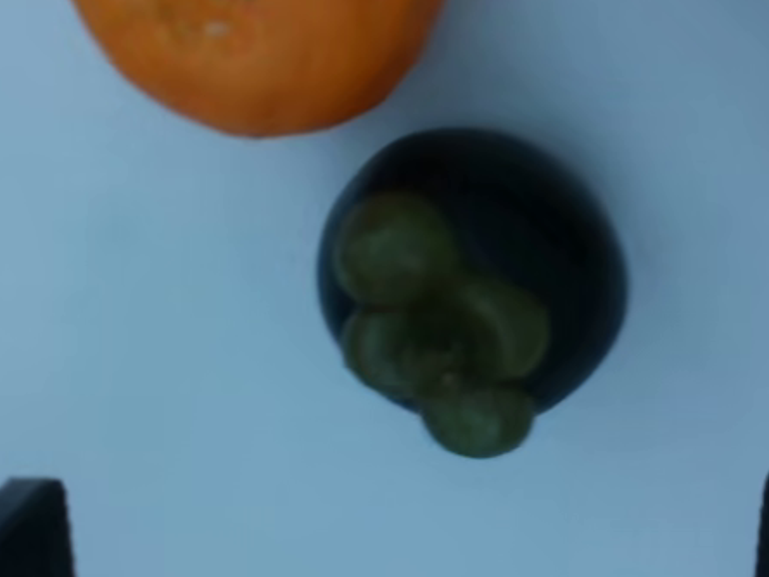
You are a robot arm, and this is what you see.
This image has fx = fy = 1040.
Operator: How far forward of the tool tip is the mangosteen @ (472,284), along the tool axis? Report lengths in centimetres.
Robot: 7.4 cm
